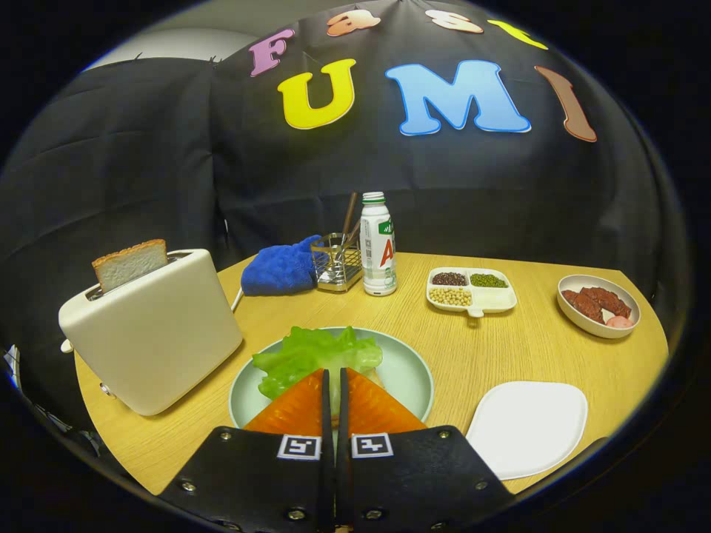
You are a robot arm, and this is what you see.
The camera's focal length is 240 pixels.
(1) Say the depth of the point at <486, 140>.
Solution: 43 centimeters
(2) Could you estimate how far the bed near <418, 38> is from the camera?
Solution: bed not visible
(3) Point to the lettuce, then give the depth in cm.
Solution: <315, 355>, 17 centimeters
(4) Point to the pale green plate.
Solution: <408, 377>
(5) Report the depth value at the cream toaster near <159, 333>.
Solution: 19 centimeters
